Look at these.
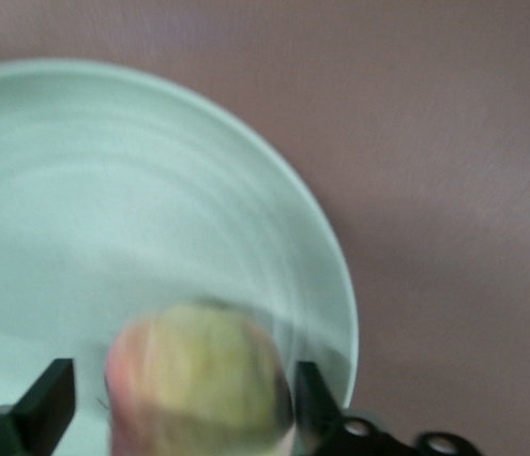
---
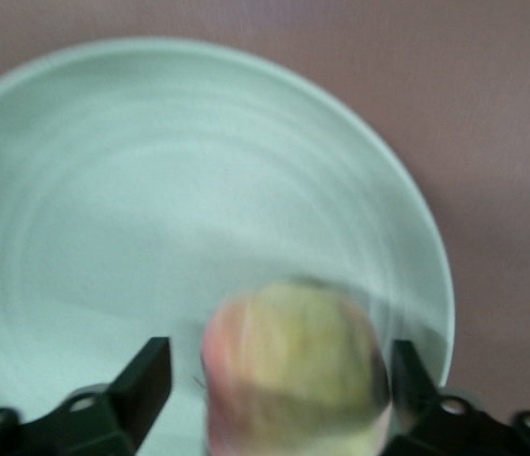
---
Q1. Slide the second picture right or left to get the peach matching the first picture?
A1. Left

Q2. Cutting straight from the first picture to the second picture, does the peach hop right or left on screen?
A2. Right

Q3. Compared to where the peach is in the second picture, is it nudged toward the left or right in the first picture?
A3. Left

